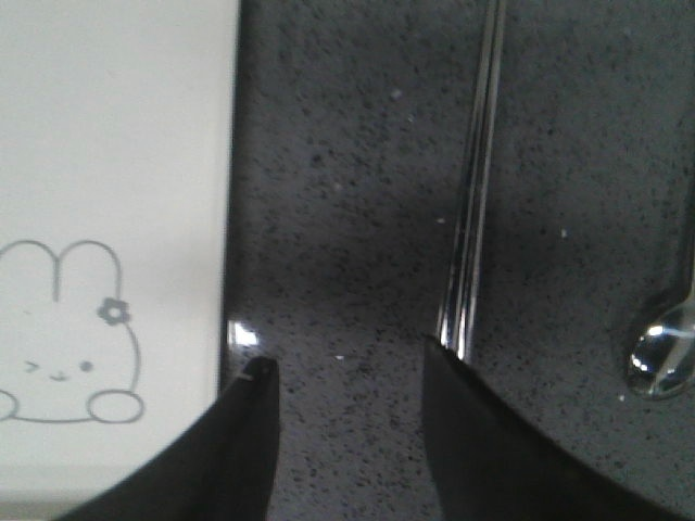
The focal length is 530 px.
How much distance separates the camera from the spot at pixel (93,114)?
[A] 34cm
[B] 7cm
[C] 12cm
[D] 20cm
D

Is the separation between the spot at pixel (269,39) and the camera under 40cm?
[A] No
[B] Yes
B

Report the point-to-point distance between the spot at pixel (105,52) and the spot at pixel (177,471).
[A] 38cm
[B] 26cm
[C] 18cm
C

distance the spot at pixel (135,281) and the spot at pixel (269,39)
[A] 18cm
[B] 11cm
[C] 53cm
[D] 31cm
B

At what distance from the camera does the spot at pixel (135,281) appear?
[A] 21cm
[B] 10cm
A

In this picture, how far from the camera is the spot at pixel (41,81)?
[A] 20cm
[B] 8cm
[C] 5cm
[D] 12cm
A

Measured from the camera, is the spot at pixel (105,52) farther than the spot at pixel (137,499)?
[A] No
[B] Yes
B

